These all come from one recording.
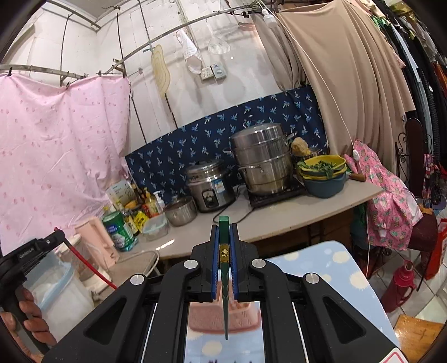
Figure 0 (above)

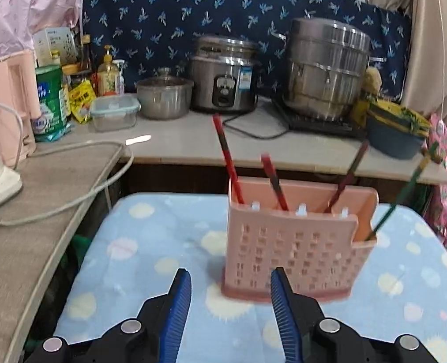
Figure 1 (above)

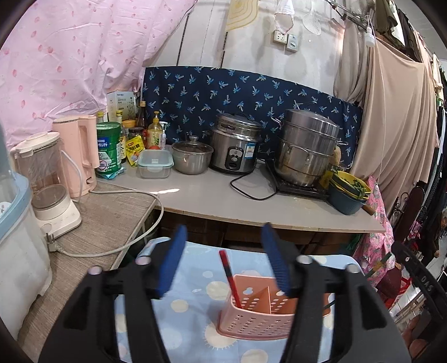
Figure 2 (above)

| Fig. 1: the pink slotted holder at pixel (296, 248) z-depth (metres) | 0.282 |
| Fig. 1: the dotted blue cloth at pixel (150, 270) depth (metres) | 0.363 |
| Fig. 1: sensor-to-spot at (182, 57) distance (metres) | 1.054 |
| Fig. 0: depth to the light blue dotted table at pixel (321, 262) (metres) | 0.418 |
